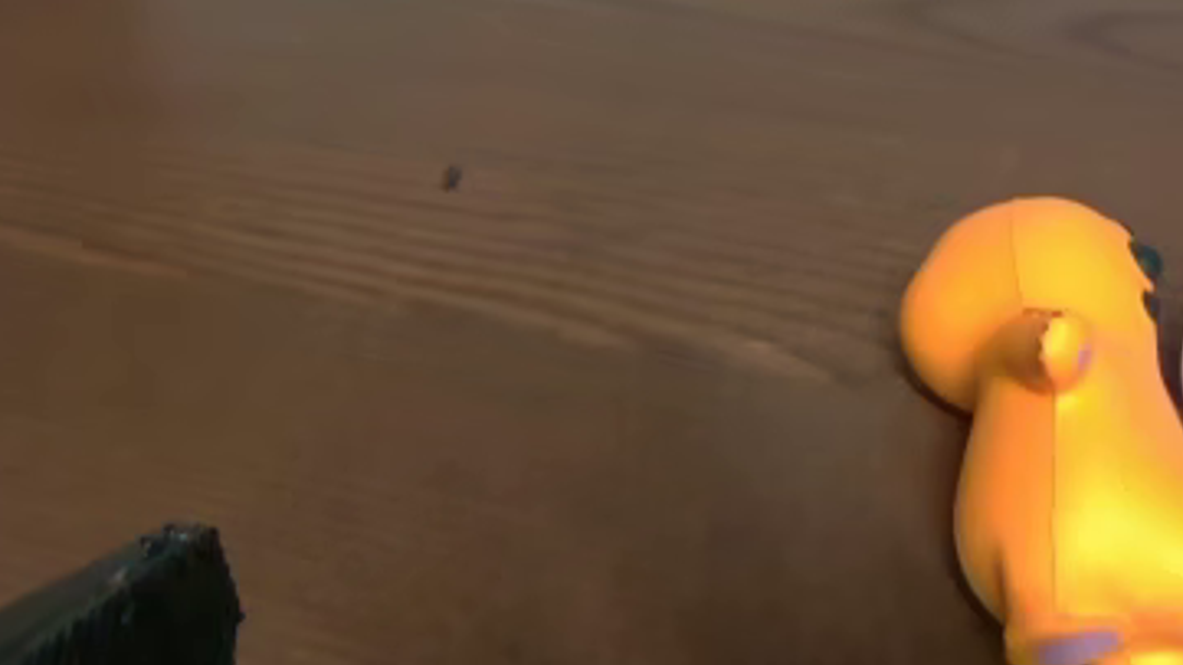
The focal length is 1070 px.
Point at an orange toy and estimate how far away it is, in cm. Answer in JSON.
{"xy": [1109, 545], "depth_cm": 22.3}
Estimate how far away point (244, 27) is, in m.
0.498
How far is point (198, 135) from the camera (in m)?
0.427
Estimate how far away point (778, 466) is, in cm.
30.0
